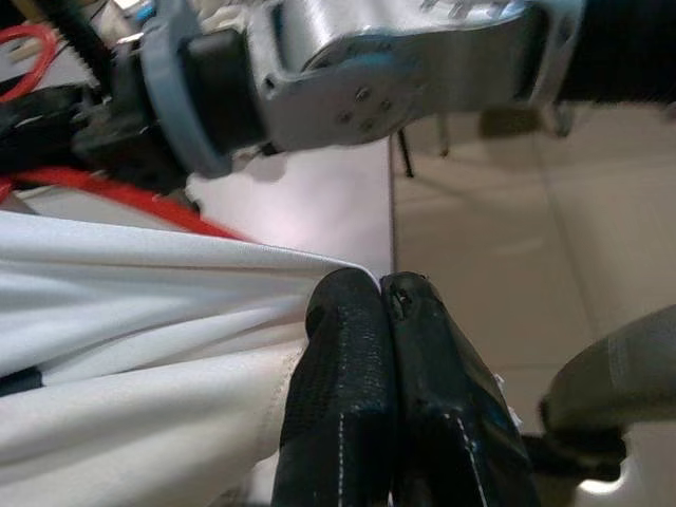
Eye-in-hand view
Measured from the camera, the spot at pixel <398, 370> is 6.4 centimetres away.
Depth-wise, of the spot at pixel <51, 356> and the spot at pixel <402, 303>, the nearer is the spot at pixel <402, 303>.
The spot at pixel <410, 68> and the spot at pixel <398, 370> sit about 10.7 centimetres from each other.
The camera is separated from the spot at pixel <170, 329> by 10.3 centimetres.
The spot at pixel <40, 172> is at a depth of 15.6 centimetres.
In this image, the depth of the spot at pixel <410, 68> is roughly 13.7 centimetres.
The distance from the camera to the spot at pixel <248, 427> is 9.3 centimetres.
